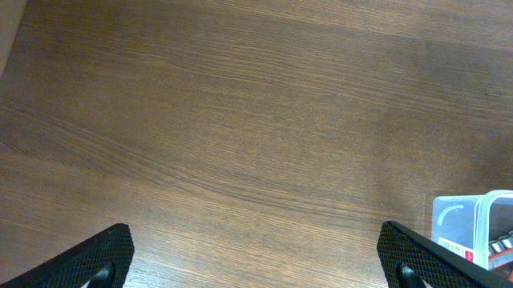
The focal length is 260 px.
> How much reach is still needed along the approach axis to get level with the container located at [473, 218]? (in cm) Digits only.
11.5
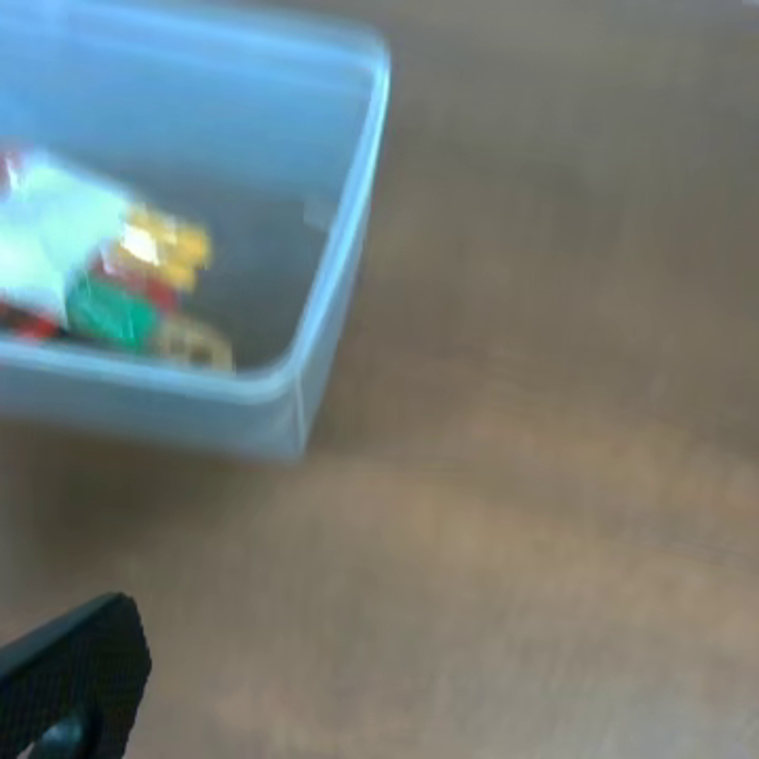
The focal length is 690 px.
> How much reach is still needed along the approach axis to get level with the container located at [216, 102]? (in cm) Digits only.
31.4
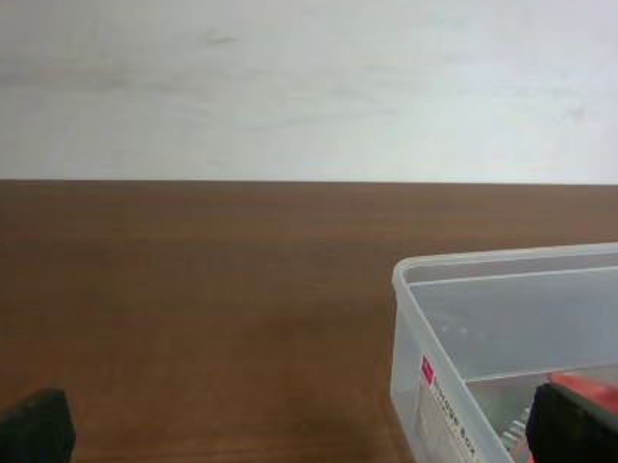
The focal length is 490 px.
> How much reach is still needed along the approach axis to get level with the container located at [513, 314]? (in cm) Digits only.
18.9
